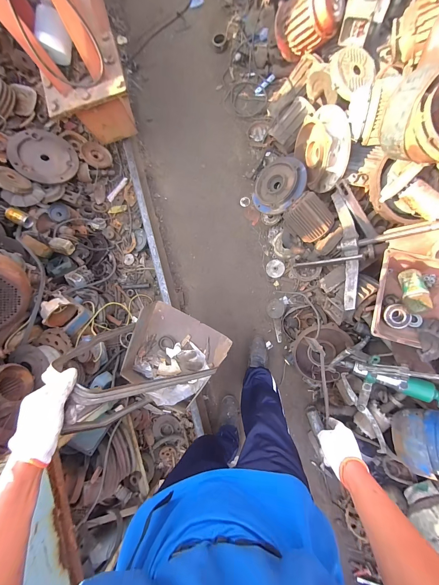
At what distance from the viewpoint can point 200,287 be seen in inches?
52.12

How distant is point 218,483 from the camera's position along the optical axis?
0.515m

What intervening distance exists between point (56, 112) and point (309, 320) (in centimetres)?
143.5

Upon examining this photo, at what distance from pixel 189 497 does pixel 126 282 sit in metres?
1.047

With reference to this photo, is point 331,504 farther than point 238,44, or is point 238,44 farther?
point 238,44

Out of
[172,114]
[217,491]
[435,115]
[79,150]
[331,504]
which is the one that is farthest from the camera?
[172,114]

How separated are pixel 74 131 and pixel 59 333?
113.2 cm

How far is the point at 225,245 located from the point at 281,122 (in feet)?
2.128

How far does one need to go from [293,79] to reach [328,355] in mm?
1312

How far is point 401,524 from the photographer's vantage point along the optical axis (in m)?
0.373

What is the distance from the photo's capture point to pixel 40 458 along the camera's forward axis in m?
0.367

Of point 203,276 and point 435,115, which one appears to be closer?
point 435,115

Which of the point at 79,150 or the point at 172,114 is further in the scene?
the point at 172,114

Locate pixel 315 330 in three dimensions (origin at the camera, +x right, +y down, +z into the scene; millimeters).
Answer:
(417, 167, 1057)

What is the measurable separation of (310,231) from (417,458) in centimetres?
89.8

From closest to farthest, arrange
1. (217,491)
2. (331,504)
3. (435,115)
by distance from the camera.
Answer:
(217,491)
(435,115)
(331,504)

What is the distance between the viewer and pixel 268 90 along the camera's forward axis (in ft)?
4.391

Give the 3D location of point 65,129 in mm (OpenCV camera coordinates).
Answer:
(-847, -896, 1340)

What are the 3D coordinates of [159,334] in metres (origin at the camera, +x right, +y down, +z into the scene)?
(-0.246, 0.173, 0.994)

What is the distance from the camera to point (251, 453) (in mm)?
626

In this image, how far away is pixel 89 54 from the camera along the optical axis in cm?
90.3

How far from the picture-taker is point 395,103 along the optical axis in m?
0.709

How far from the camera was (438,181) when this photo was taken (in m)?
0.881
